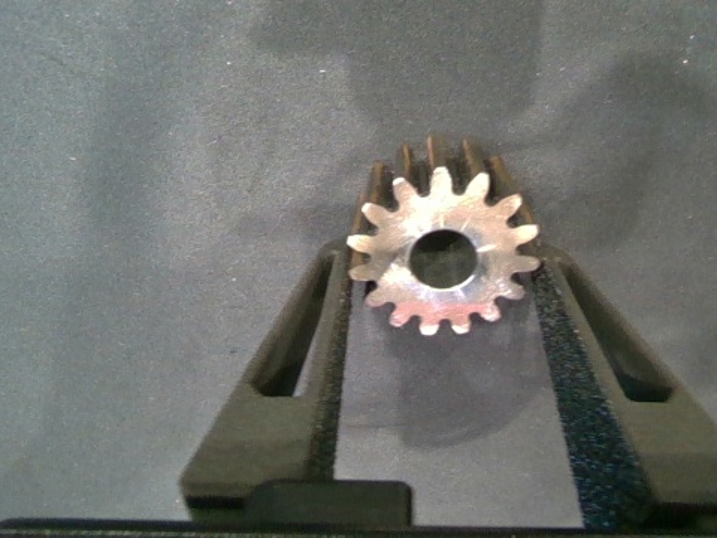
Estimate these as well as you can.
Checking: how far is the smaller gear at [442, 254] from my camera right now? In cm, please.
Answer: 11.5
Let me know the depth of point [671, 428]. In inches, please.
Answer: 2.7
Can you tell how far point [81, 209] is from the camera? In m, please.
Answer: 0.133
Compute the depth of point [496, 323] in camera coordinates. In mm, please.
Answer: 142
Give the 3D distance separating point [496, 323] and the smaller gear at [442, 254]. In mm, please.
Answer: 40
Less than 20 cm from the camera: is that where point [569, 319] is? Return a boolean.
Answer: True
